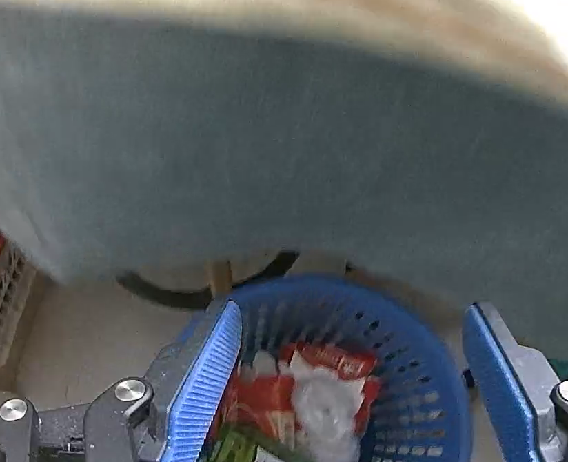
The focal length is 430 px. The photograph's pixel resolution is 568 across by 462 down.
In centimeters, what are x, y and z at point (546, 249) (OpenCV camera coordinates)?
(14.1, 1.3, 20.0)

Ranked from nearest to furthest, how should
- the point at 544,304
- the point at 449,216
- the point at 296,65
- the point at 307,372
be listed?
1. the point at 296,65
2. the point at 449,216
3. the point at 544,304
4. the point at 307,372

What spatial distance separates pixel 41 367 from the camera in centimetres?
61.2

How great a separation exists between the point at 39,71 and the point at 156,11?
0.210ft

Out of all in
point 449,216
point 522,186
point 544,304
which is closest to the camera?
point 522,186

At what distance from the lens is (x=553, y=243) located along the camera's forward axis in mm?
193

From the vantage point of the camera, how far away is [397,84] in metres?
0.12

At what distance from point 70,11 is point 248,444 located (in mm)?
359

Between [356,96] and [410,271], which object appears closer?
[356,96]

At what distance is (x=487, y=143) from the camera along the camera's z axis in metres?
0.14

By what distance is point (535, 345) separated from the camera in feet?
0.90

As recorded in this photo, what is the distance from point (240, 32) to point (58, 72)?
7.6 centimetres

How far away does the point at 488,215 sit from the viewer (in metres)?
0.19

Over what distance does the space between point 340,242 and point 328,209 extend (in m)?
0.05

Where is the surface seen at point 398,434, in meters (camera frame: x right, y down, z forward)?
(0.103, 0.198, 0.366)

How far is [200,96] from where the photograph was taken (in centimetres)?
13.8

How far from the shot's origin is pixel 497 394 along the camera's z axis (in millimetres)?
82

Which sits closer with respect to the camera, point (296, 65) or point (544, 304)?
point (296, 65)

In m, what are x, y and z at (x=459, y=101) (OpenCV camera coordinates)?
(0.054, -0.041, 0.121)

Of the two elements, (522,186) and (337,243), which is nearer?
(522,186)

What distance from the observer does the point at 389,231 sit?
22.8 cm

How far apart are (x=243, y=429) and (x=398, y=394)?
0.15 metres

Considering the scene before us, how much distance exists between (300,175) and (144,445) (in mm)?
132
